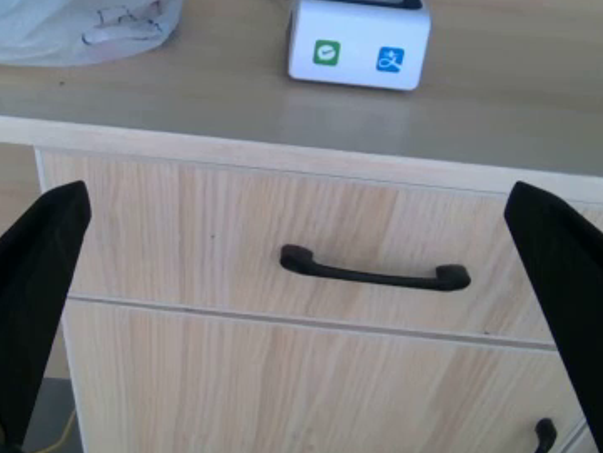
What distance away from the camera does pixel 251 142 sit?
313 mm

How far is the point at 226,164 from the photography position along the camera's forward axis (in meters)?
0.325

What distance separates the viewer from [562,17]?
63.9 centimetres

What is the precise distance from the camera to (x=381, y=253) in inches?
14.67

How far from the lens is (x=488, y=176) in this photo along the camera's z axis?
331 millimetres

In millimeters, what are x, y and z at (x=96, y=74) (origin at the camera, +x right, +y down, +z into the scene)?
(-139, -103, 358)

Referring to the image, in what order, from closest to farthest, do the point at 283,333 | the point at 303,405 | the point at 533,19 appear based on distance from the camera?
1. the point at 283,333
2. the point at 303,405
3. the point at 533,19

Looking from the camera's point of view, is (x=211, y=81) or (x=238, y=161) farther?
(x=211, y=81)

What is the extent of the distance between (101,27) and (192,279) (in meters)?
0.184

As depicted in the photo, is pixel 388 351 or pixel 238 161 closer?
pixel 238 161

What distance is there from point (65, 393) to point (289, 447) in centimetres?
81.8

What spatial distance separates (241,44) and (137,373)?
0.286 metres

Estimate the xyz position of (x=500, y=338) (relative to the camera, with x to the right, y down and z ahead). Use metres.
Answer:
(0.152, 0.086, 0.430)

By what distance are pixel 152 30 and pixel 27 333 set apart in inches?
13.89

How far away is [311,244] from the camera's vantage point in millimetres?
367

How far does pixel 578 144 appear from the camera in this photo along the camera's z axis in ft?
1.219

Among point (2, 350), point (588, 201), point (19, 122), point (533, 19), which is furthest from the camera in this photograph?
point (533, 19)

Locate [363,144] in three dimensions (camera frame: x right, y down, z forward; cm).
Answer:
(3.6, -4.8, 32.9)

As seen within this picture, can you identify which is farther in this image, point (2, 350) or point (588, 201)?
point (588, 201)

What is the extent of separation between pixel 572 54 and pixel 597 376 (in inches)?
20.47

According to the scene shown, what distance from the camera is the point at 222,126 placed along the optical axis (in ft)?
1.059

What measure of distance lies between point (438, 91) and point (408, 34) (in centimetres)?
5.8

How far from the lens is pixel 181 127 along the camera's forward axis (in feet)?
1.035
